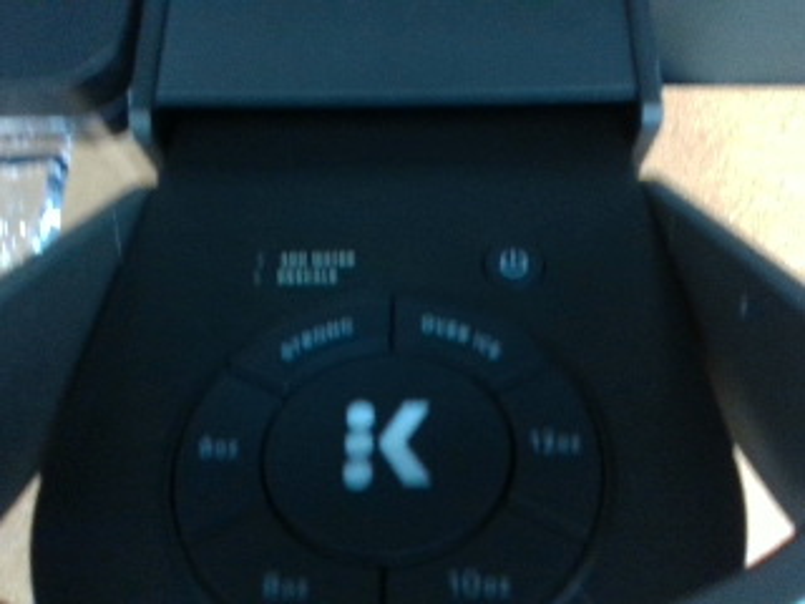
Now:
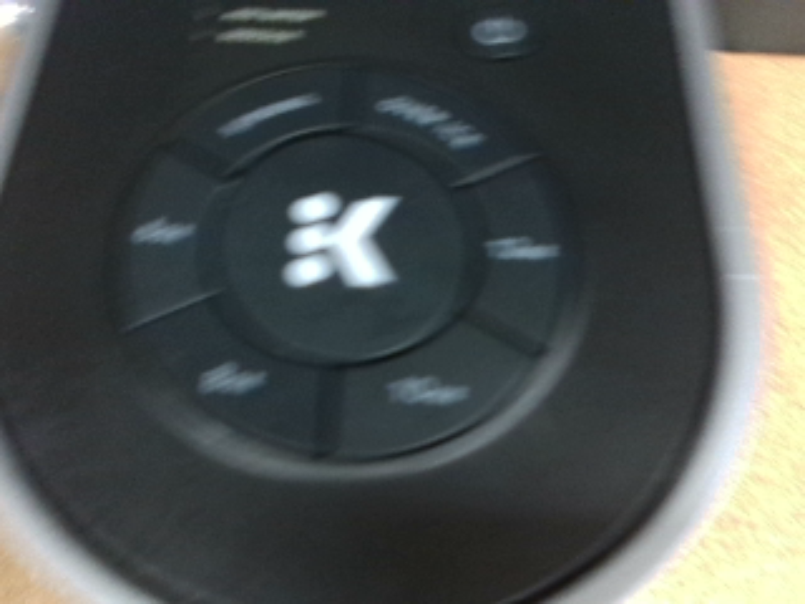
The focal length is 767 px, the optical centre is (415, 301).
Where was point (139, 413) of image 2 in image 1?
out of view
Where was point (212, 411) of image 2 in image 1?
out of view
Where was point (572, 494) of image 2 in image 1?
out of view
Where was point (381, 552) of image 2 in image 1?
out of view
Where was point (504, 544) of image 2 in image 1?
out of view
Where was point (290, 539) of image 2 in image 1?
out of view
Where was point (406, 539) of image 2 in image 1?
out of view
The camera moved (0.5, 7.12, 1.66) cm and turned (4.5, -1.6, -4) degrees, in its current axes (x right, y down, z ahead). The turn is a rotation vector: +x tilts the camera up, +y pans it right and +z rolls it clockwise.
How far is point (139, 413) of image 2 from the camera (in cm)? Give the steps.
Match in image 1: out of view, so can't triangulate
Estimated depth: about 10.2 cm
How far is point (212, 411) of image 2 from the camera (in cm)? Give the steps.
Match in image 1: out of view, so can't triangulate
Estimated depth: about 10.2 cm
